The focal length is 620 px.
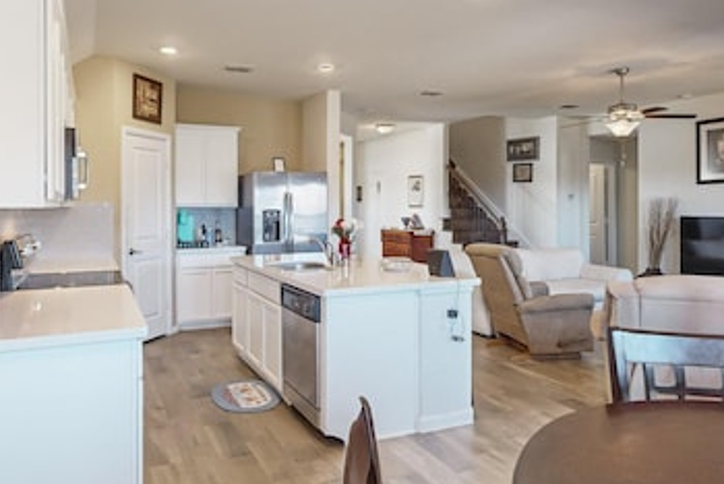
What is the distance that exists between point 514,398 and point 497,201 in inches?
249

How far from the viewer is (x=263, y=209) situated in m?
6.96

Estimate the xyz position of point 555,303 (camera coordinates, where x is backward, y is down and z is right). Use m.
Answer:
(-5.14, 0.52, 1.67)

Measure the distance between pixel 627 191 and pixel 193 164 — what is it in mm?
7629

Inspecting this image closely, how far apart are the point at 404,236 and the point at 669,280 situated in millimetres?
7293

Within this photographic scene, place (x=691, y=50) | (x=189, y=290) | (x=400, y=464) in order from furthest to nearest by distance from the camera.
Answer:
(x=189, y=290), (x=691, y=50), (x=400, y=464)

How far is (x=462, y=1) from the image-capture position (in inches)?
152

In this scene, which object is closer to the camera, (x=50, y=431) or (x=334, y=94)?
(x=50, y=431)

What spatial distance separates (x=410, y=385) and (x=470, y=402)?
47cm

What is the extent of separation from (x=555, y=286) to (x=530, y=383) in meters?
1.57

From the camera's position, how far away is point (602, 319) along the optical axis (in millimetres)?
3865

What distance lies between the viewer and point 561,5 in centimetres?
383

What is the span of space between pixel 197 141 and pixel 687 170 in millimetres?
5877

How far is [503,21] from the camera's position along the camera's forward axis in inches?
168

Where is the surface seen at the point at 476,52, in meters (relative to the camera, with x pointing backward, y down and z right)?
(-5.20, -1.66, 1.02)

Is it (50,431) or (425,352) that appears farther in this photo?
(425,352)

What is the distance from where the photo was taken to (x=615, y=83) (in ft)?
20.9

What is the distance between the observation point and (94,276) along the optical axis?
4.38m

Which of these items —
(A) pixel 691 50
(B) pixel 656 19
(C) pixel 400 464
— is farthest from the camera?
(A) pixel 691 50

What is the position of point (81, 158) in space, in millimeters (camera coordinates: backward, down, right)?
(-4086, -535, -1704)

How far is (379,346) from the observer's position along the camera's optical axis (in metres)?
3.62

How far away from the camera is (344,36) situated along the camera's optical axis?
4.80 m

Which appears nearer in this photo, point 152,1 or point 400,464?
point 400,464
